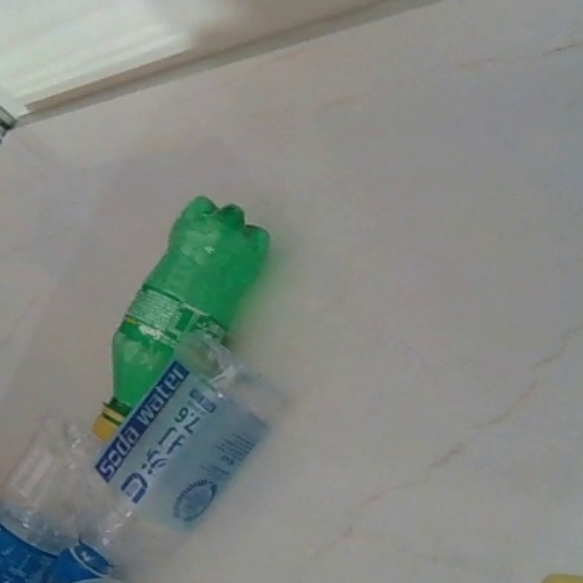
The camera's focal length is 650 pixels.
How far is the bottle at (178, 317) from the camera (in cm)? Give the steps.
Real size ≈ 13.8 cm
Opposite edges: (128, 411), (238, 208)
Apparent size = sqrt((238 - 128)^2 + (411 - 208)^2) = 231 px
Distance from the camera = focal length * real size / apparent size = 650 * 13.8 / 231 = 38.8 cm
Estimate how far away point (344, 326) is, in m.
0.36
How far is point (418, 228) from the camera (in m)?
0.36
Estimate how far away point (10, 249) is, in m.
0.64
